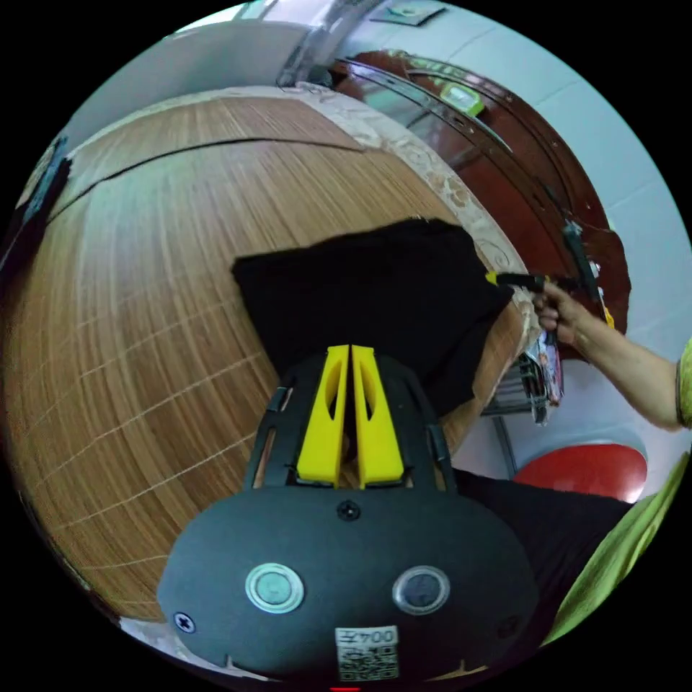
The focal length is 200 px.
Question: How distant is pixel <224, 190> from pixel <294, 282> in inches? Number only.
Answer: 9.2

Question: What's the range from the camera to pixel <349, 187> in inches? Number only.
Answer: 14.2

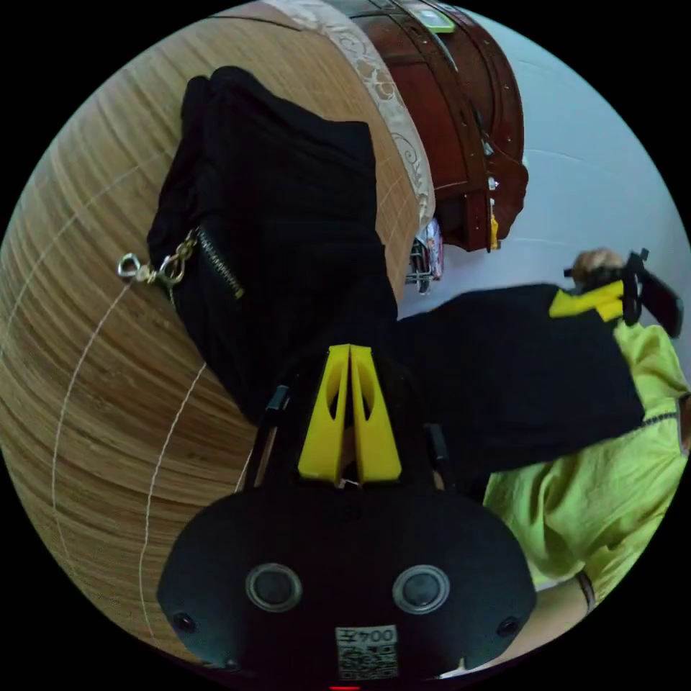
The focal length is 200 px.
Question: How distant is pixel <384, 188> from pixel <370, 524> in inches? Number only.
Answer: 21.3

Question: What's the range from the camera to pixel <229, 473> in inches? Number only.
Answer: 5.1

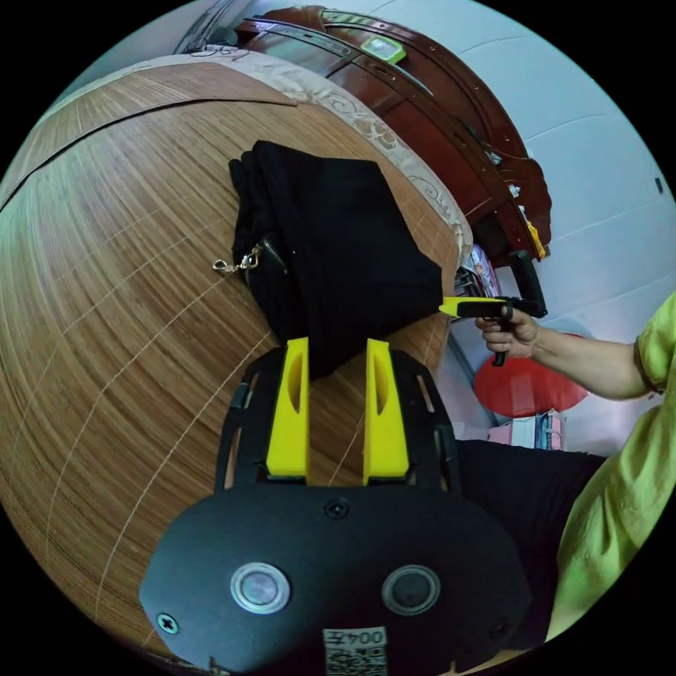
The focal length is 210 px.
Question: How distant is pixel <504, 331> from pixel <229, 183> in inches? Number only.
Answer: 19.5

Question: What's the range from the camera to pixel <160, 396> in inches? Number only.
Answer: 4.9

